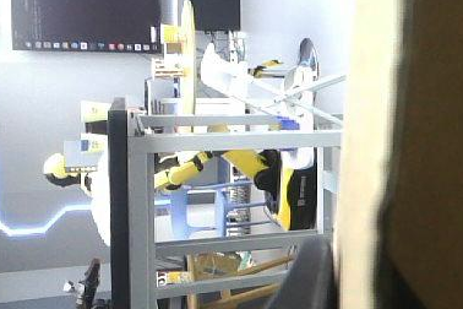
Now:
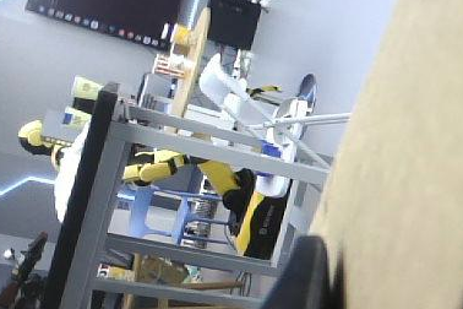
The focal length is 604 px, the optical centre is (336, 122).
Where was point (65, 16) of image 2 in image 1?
[53, 45]
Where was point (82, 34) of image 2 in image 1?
[74, 58]
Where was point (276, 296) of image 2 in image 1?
on the gripper
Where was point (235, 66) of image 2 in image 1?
[231, 50]
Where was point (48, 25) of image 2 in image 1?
[39, 58]
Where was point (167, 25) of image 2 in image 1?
[153, 27]
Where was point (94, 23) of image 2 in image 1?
[83, 44]
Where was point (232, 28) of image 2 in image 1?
[217, 13]
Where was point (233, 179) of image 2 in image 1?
[259, 160]
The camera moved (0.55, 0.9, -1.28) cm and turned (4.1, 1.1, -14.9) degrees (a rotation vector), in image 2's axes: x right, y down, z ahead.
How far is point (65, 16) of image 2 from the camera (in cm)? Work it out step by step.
In image 1: (53, 45)
Lens distortion: small
Without the rotation = (53, 45) rotated by (-4.1, -1.1, 14.9) degrees = (66, 16)
Disparity in x = 66 − 65 = 1 px, too small to triangulate
Estimated depth ≈ 480.4 cm
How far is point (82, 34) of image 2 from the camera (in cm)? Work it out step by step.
In image 1: (74, 58)
Lens distortion: small
Without the rotation = (74, 58) rotated by (-4.1, -1.1, 14.9) degrees = (82, 34)
Disparity in x = 82 − 82 = 0 px, too small to triangulate
Estimated depth ≈ 488.0 cm
